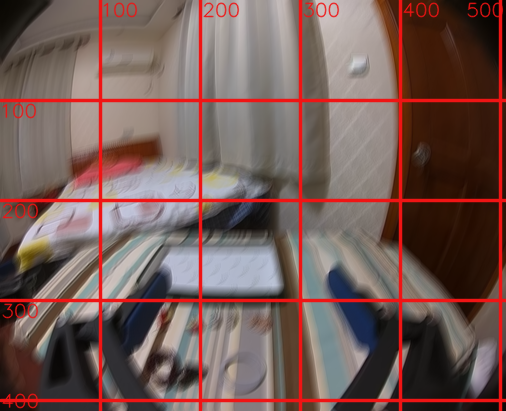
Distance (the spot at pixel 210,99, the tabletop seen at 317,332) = 1577 millimeters
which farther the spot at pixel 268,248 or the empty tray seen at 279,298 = The spot at pixel 268,248
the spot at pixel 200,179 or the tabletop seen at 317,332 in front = The tabletop seen at 317,332
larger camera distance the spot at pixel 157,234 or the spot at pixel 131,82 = The spot at pixel 131,82
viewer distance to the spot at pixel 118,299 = 361 millimeters
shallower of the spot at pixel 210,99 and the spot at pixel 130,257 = The spot at pixel 130,257
